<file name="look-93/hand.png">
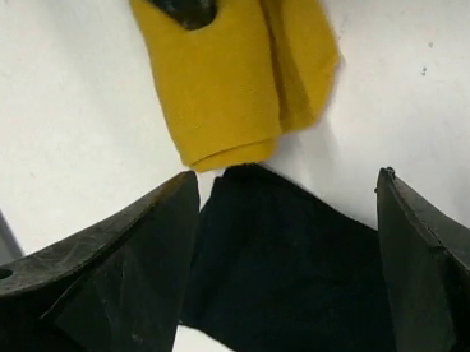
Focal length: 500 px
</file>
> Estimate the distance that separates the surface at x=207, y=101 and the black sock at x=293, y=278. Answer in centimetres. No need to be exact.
9
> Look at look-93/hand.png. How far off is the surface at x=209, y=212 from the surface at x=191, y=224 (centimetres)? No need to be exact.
6
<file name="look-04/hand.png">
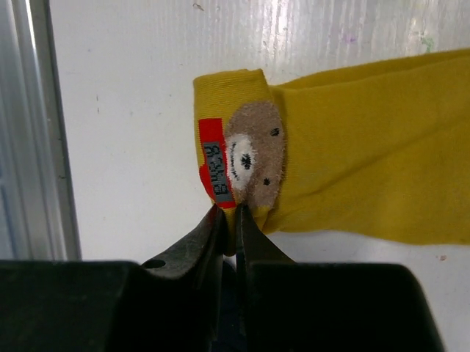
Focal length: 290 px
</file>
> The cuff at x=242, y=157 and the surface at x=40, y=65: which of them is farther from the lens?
surface at x=40, y=65
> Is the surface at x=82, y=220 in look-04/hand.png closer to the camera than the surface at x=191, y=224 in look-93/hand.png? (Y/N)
N
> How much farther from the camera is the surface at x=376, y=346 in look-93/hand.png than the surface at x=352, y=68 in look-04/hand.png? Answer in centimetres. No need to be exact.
9
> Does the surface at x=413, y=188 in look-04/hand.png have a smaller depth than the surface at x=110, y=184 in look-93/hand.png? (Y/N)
Y
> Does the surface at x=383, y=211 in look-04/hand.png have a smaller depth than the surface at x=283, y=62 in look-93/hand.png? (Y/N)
Y
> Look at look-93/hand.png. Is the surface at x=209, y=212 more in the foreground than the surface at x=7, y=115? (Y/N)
Y
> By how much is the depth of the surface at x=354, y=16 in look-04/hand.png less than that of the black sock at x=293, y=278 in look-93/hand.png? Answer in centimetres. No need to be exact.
9
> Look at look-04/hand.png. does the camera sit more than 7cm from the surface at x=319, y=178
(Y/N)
Y
